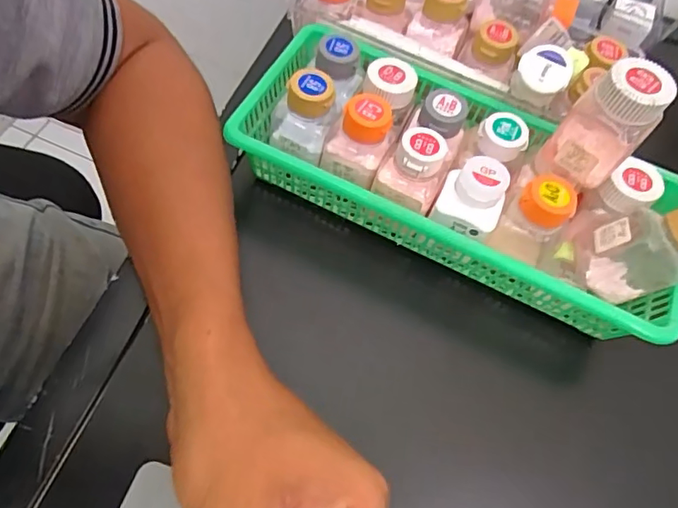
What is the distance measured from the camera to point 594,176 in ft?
1.076

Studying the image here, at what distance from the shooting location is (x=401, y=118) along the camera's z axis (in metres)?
0.380

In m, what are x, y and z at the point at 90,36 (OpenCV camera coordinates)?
(-0.146, -0.128, 0.302)

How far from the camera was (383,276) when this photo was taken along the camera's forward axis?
0.413 meters

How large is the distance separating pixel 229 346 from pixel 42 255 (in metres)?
0.307

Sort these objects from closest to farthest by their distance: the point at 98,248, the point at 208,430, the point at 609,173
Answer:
the point at 208,430 < the point at 609,173 < the point at 98,248

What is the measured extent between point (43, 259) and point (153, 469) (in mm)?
264

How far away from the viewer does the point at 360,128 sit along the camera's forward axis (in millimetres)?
338

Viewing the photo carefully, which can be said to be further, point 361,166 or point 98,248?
point 98,248

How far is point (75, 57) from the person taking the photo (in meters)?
0.296

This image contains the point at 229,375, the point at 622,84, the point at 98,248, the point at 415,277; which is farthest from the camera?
the point at 98,248

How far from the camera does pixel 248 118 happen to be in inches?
14.06

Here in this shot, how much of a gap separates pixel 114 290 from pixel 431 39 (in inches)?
11.49

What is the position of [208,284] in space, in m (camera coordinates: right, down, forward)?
(-0.066, 0.015, 0.261)

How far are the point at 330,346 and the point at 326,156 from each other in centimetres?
20.6

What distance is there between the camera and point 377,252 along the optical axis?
0.395 m

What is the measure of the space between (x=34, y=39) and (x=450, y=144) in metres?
0.263

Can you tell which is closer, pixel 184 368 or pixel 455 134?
pixel 184 368

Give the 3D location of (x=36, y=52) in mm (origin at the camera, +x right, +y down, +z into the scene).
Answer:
(-161, -107, 271)

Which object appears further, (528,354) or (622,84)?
(528,354)

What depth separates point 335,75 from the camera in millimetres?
366

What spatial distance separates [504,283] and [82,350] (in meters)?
0.275

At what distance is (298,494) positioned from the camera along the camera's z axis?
208mm
